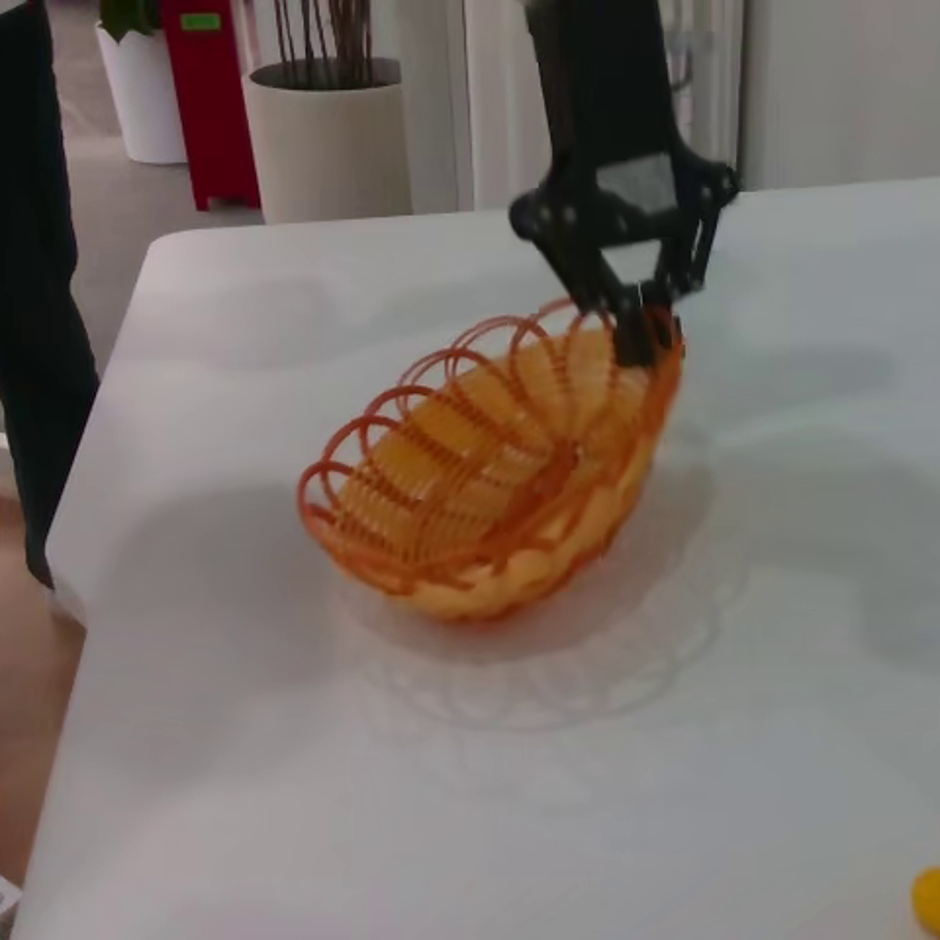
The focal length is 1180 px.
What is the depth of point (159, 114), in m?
2.82
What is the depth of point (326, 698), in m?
0.37
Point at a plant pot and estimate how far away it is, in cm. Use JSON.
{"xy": [308, 185], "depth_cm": 212.8}
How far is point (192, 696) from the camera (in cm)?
36.7
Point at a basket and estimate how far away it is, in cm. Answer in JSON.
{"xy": [498, 469], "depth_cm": 46.6}
